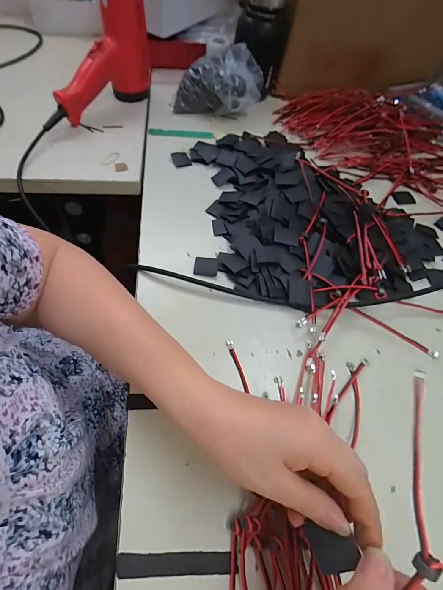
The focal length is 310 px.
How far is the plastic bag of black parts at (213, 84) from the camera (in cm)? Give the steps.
Edge pixels: (178, 85), (263, 85)
True size ≈ 15.2 cm
Size in pixels = 263 − 178 = 85 px
Distance from the camera = focal length × true size / size in pixels = 310 × 15.2 / 85 = 55.4 cm
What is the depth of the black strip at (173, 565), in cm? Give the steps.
Edge pixels: (115, 566), (230, 564)
True size ≈ 9.3 cm
Size in pixels = √((230 − 115)² + (566 − 564)²) = 115 px
Distance from the camera = focal length × true size / size in pixels = 310 × 9.3 / 115 = 25.1 cm
